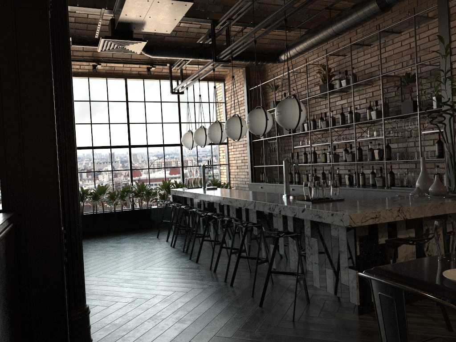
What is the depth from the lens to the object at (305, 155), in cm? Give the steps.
Edge pixels: (305, 147), (305, 163)
True size across the view ≈ 29.9 cm
Size in pixels = 163 - 147 = 16 px
Focal length ≈ 390 px
Depth = focal length × true size / size in pixels = 390 × 29.9 / 16 = 728.8 cm
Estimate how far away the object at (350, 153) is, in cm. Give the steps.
Edge pixels: (349, 144), (350, 162)
True size across the view ≈ 27.8 cm
Size in pixels = √((350 - 349)² + (162 - 144)²) = 18 px
Depth = focal length × true size / size in pixels = 390 × 27.8 / 18 = 602.3 cm
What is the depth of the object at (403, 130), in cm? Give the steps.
Edge pixels: (403, 120), (403, 138)
True size across the view ≈ 23.5 cm
Size in pixels = 138 - 120 = 18 px
Depth = focal length × true size / size in pixels = 390 × 23.5 / 18 = 509.2 cm
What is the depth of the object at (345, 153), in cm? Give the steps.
Edge pixels: (346, 143), (346, 162)
True size across the view ≈ 29.8 cm
Size in pixels = 162 - 143 = 19 px
Depth = focal length × true size / size in pixels = 390 × 29.8 / 19 = 611.7 cm
